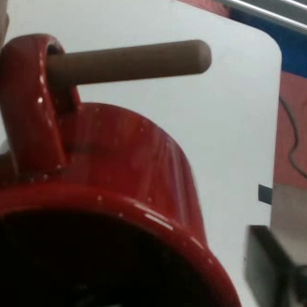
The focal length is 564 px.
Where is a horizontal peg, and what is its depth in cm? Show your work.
Position in the image: (128, 62)
Edges: (48, 75), (211, 57)
Size in pixels = √((211 − 48)² + (75 − 57)²) = 164 px
Real size ≈ 4.6 cm
Distance from the camera = focal length × real size ÷ size in pixels = 564 × 4.6 ÷ 164 = 15.8 cm
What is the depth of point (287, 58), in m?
0.938
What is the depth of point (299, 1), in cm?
79.1
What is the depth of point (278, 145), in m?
1.138
